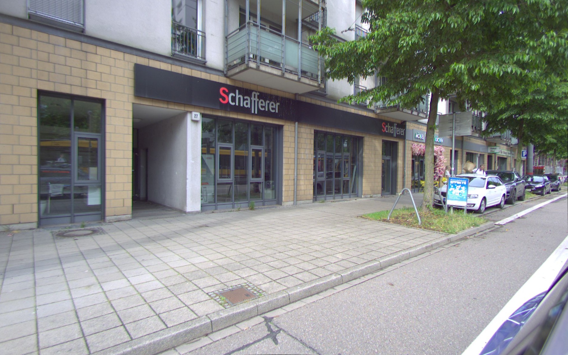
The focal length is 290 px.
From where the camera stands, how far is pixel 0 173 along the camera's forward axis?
607cm

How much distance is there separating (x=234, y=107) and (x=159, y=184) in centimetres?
396

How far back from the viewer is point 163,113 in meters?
9.24

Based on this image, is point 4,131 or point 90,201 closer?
point 4,131

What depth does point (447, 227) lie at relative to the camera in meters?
7.65

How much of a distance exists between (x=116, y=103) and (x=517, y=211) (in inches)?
587

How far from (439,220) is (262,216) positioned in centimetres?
497

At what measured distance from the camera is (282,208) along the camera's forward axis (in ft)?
34.1

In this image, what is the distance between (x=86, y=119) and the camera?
1005 cm

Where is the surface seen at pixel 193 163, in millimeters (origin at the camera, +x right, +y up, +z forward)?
(-2608, 311, 8868)

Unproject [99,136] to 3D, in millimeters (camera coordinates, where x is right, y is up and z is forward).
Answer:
(-4637, 932, 7521)

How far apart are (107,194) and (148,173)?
4368 mm

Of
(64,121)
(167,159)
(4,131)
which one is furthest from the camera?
(64,121)

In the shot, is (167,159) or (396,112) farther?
(396,112)

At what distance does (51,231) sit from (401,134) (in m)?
15.9

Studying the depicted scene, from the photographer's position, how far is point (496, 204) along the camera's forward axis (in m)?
12.3

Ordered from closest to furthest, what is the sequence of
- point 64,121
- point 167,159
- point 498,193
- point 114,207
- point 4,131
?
point 4,131 < point 114,207 < point 167,159 < point 64,121 < point 498,193

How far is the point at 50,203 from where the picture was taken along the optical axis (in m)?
8.50

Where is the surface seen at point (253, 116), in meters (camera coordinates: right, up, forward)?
(-0.91, 1.92, 10.16)

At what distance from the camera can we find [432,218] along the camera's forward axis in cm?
846

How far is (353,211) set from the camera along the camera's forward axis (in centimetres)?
986

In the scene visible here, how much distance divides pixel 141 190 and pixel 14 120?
6.62m

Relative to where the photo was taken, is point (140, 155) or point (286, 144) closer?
point (286, 144)
